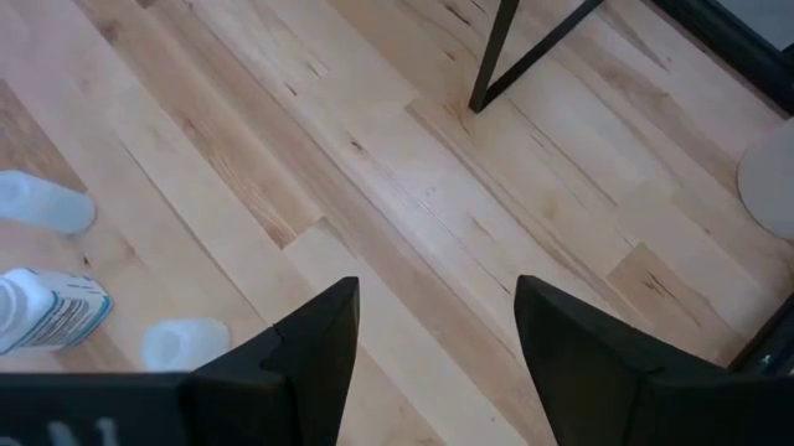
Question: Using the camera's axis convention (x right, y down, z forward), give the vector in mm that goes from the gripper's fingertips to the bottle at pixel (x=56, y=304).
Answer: (-238, 33, 154)

